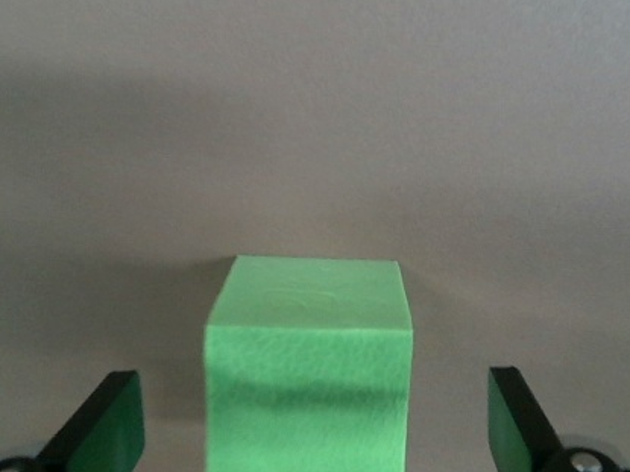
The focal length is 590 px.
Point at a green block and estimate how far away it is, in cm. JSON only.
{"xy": [310, 336], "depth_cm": 15.3}
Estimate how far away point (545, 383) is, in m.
0.236
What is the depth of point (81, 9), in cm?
19.4
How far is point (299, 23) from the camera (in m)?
0.198
